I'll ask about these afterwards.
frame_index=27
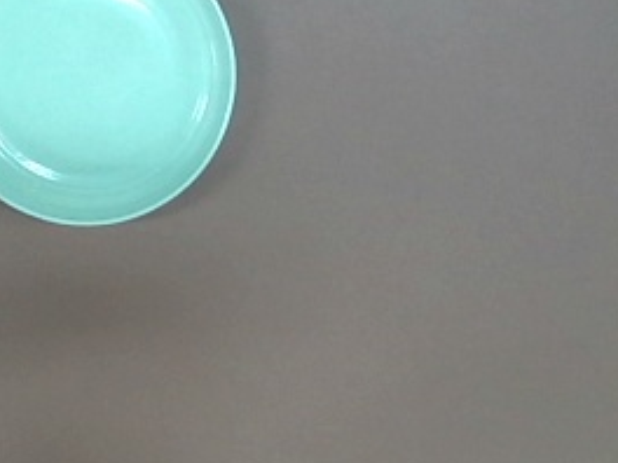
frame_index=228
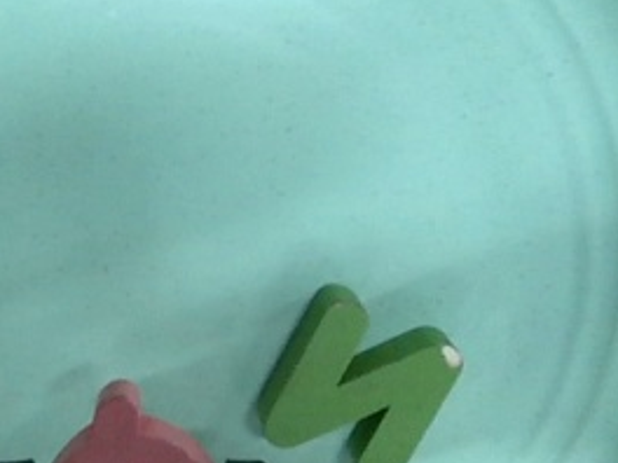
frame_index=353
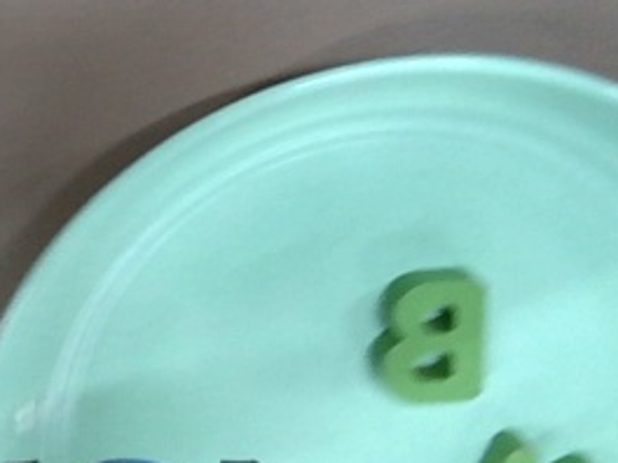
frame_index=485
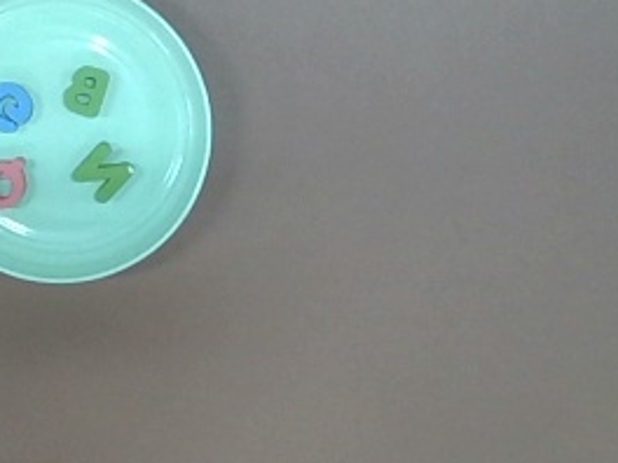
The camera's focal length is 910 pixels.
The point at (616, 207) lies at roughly 63.9 centimeters from the camera.
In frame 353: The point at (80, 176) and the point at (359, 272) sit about 6.7 centimeters from each other.
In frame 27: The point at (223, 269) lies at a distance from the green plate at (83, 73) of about 16.6 centimeters.
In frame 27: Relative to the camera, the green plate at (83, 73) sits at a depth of 58.7 centimeters.
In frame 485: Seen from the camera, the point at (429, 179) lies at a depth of 61.9 centimeters.
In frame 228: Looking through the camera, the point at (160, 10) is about 15.3 centimeters away.
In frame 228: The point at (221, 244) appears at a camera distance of 16.7 centimeters.
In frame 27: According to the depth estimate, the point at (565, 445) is 69.1 centimeters from the camera.
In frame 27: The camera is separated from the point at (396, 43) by 60.8 centimeters.
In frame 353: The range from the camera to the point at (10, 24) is 18.5 centimeters.
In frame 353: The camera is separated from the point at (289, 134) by 19.1 centimeters.
